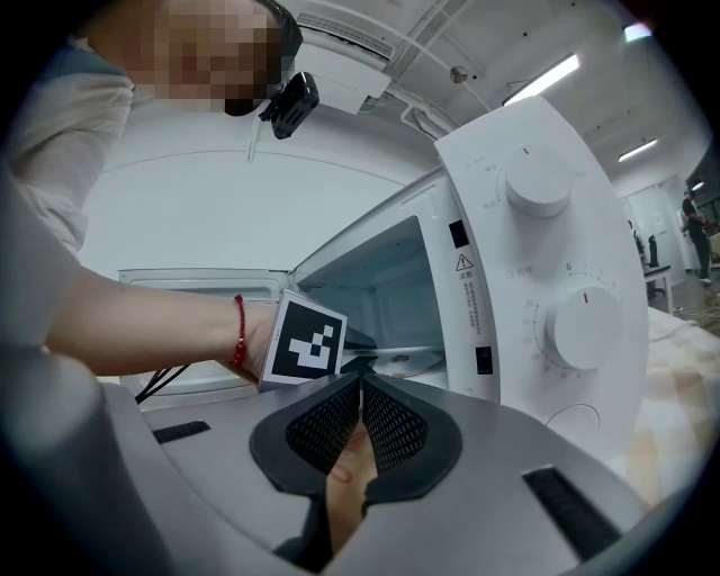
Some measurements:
**Can you tell how far point 214,249 is from the camera, in cm? Format: JSON**
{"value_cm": 69.7}

**How far does point 316,358 lie from the point of view of this shot, in cm? Format: JSON**
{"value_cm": 10.1}

**Point 307,204 and point 512,316: distance, in cm? Format: JSON**
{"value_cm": 117.0}

**How far back from the lens is point 322,142, in cm? Format: JSON**
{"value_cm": 121.1}

**Next, the distance between point 377,288 and point 503,372. (Unit: cm) Format: JSON**
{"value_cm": 44.0}

**nearer the camera? point 503,372 or point 307,204
Format: JSON**
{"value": "point 503,372"}

